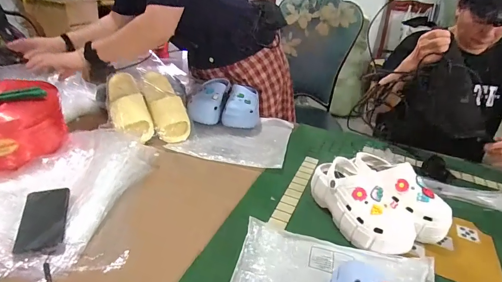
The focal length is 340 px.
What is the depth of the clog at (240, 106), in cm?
113.6
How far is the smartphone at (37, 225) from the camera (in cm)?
61.8
